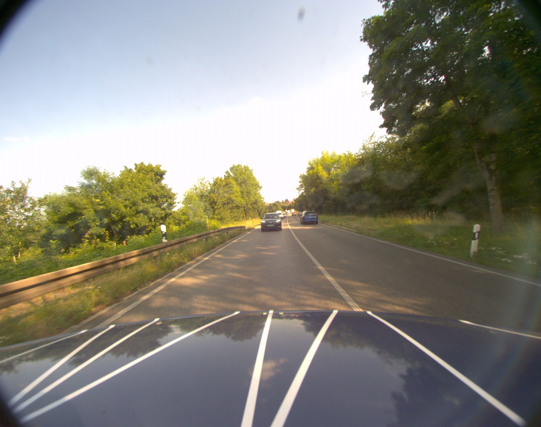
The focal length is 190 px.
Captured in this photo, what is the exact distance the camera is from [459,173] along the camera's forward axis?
58.3 feet

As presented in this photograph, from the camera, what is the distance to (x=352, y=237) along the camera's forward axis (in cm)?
1178

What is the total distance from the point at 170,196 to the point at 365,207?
98.0 feet

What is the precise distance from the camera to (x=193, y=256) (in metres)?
7.08

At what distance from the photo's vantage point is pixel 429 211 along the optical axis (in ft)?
66.5

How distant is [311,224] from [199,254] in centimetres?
1852

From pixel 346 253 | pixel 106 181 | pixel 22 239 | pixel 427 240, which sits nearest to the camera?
pixel 346 253

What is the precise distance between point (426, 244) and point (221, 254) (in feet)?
29.1

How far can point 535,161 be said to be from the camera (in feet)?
43.7

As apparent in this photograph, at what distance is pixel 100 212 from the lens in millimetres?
13752

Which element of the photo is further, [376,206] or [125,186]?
[376,206]

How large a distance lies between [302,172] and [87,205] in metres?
63.2

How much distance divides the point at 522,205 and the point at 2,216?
42.1 metres

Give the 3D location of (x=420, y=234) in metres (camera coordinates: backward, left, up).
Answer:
(-9.96, -7.83, -0.99)

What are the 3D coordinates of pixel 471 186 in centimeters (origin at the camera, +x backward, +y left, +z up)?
(-1579, -1664, 244)

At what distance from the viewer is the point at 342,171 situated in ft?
117

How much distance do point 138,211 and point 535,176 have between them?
97.5 ft

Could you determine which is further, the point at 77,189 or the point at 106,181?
the point at 106,181

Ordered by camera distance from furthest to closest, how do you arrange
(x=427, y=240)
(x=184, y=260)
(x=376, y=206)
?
1. (x=376, y=206)
2. (x=427, y=240)
3. (x=184, y=260)

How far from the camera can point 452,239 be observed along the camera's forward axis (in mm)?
8383

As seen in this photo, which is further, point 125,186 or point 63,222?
point 125,186

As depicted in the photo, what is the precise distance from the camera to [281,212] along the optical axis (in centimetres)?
4946

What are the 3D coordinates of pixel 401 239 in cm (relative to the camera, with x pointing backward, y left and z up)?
(-989, -678, -124)
